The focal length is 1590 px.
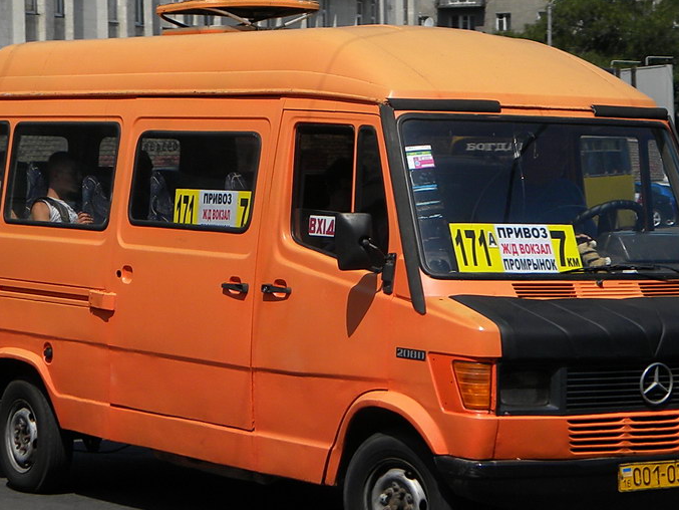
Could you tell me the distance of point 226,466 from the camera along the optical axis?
7.76 m

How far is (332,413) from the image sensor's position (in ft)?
23.3

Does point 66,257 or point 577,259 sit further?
point 66,257

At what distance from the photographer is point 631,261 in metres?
7.20

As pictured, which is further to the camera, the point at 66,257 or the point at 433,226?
the point at 66,257

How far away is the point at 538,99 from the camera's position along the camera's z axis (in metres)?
7.38

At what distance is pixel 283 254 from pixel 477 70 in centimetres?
125

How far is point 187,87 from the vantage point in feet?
26.8

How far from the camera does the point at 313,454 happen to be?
284 inches

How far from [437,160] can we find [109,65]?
2495mm

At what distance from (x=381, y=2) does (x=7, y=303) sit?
70.9 m

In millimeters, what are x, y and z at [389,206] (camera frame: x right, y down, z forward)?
(219, -213, 6933)

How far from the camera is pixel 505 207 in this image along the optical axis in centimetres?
705

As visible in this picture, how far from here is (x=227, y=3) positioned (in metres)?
9.61

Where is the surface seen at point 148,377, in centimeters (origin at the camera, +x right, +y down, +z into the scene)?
(-97, 63, 816)

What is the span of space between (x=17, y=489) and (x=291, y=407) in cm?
246

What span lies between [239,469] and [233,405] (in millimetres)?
311

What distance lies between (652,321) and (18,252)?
403cm

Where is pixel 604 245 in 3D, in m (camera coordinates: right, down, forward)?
(1.21, -0.04, 7.20)

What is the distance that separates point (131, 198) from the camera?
331 inches
